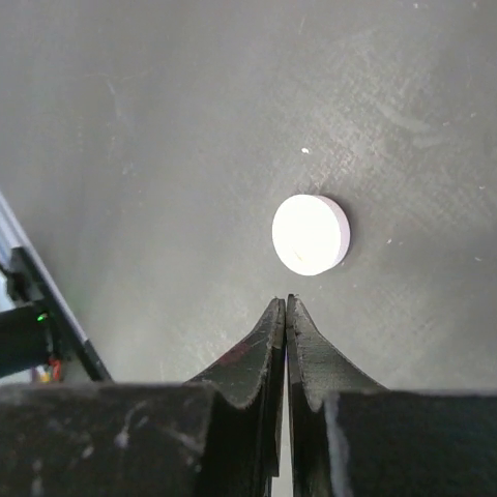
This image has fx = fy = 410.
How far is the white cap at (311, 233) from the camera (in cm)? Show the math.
Physical span ≈ 3.8 cm
Endpoints: (311, 196), (311, 274)
Span in the image = 274 − 196 = 78 px
Distance = focal length × physical span / span in the image = 410 × 3.8 / 78 = 20.0 cm
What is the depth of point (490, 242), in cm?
15.9
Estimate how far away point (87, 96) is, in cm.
32.1
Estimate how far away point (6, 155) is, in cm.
43.8
